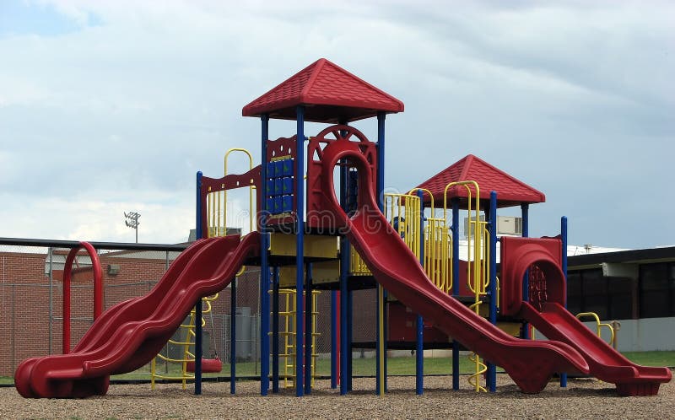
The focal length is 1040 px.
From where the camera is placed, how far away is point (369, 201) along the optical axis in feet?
50.3

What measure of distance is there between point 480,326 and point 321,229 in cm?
276

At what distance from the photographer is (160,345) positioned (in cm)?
1509

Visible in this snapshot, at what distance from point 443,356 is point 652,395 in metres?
23.5

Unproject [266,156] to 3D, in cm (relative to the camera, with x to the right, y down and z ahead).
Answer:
(-106, -80, 1549)

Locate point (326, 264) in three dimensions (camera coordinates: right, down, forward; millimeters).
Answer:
(-165, 851, 16312)

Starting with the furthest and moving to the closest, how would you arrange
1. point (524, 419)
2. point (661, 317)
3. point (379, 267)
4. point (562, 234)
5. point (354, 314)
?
point (354, 314), point (661, 317), point (562, 234), point (379, 267), point (524, 419)

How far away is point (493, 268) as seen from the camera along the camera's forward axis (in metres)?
16.1

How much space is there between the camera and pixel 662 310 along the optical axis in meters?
32.7

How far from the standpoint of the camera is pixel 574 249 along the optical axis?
44.9 m

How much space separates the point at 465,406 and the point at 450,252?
537 cm

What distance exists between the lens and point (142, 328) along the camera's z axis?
47.3 feet

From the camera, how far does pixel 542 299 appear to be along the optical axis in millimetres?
17297

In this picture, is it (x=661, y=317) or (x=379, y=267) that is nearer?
(x=379, y=267)

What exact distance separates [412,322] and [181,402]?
18.0 ft

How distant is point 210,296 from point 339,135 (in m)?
3.21

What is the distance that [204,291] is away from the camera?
1491 cm

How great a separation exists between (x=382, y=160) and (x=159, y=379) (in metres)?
7.47

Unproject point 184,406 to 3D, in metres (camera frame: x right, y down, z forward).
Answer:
(-1.72, 2.20, 11.71)

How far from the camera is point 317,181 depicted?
49.5ft

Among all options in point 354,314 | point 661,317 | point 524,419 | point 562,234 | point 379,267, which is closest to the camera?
point 524,419

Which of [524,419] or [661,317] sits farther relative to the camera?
[661,317]

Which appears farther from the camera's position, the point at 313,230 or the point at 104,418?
the point at 313,230
